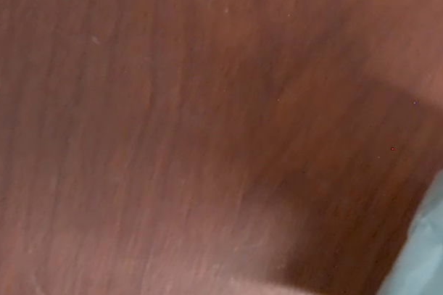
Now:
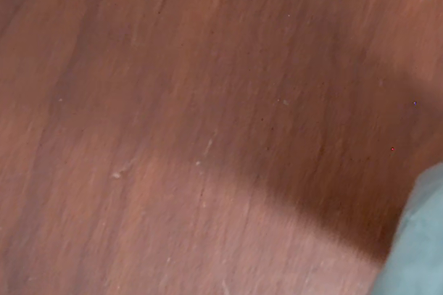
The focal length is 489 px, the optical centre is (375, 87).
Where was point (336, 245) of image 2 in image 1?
[181, 219]
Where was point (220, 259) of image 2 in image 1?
[23, 247]
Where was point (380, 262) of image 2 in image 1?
[242, 237]
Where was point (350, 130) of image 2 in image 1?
[188, 72]
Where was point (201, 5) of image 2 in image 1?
out of view
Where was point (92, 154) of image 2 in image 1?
out of view
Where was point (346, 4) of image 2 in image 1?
out of view
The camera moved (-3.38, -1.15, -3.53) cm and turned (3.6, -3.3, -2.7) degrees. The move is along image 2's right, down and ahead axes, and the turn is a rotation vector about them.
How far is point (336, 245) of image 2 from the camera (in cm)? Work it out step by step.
In image 1: (181, 219)
Lens distortion: small, but non-square pixels can throw off triangulation
Depth ≈ 17.1 cm
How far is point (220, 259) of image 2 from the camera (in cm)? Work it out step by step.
In image 1: (23, 247)
Lens distortion: small, but non-square pixels can throw off triangulation
Depth ≈ 16.5 cm
